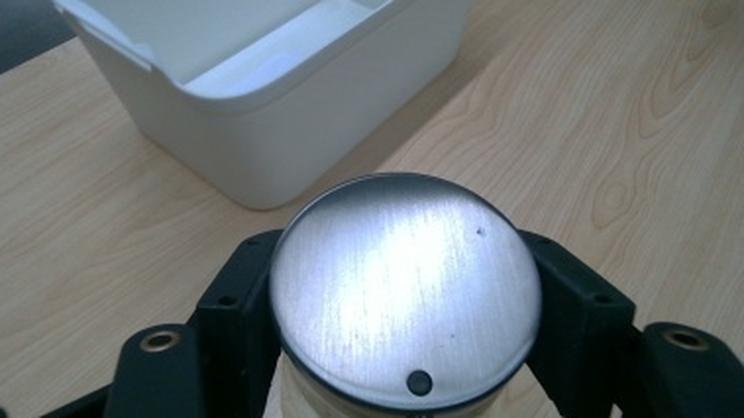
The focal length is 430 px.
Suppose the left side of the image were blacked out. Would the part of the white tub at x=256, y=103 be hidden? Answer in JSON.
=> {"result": "yes"}
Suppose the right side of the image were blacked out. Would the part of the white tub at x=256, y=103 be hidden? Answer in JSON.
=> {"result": "no"}
